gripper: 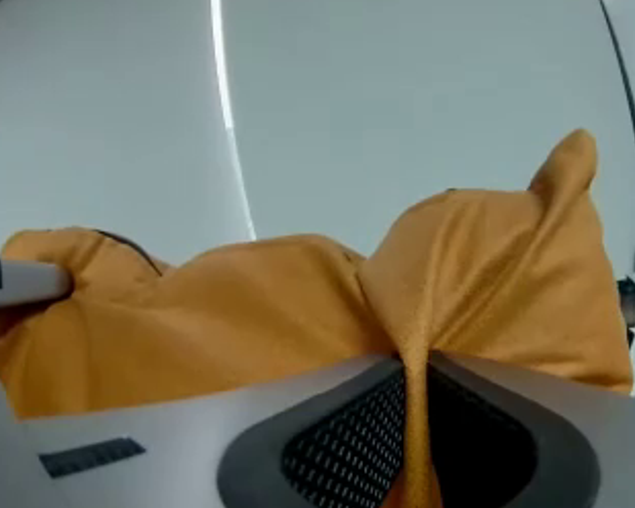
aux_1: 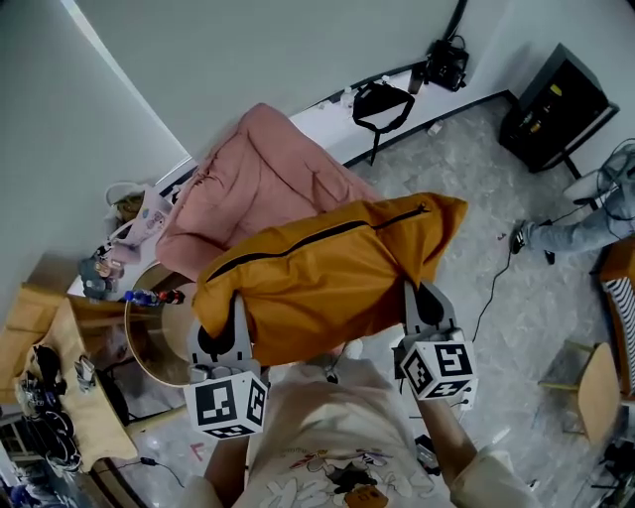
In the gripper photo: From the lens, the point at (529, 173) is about 90.6 centimetres away.
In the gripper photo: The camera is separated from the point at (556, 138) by 87.2 centimetres.
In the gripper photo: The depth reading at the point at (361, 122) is 91.3 centimetres.
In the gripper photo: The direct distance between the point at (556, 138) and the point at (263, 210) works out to 110.1 centimetres.
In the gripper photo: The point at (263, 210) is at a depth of 97.6 centimetres.
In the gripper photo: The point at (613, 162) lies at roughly 86.9 centimetres from the camera.
